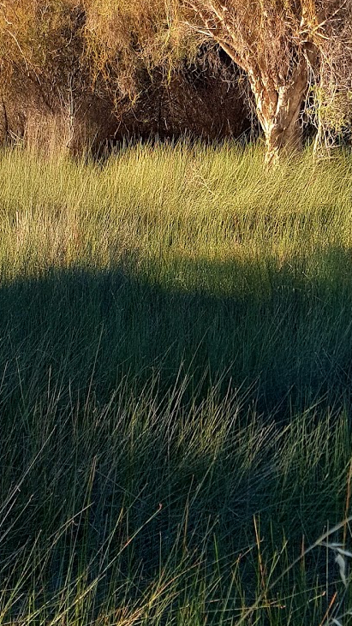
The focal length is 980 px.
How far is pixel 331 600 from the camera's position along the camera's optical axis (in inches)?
117

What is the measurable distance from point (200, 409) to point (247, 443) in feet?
1.00

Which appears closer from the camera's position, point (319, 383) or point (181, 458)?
point (181, 458)

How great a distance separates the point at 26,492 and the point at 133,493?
1.20ft

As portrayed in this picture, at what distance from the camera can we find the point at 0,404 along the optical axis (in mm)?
4063

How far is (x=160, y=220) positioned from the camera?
7.96 m

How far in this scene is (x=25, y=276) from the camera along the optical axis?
614 cm

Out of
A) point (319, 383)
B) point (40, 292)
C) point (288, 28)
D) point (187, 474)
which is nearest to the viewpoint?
point (187, 474)

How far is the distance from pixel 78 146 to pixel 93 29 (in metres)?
1.55

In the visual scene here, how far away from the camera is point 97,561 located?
3.14 metres

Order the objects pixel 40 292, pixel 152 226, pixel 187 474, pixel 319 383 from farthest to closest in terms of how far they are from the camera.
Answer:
pixel 152 226, pixel 40 292, pixel 319 383, pixel 187 474

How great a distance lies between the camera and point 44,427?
12.5 feet

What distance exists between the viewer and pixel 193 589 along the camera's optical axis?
291 centimetres

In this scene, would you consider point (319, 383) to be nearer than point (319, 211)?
Yes

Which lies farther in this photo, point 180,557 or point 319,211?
point 319,211

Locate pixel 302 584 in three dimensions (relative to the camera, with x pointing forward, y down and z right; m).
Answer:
(2.85, 0.75, 0.36)

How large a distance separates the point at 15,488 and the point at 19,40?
36.0ft

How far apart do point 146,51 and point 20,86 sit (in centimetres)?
220

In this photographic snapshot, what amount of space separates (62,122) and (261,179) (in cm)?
447

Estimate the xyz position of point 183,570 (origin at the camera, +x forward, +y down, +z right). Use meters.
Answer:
(2.97, 0.74, 0.03)

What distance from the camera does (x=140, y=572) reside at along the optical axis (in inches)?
119

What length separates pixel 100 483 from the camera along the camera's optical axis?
11.7 feet

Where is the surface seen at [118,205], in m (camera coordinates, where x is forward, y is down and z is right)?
(8.40, -0.93, -0.49)
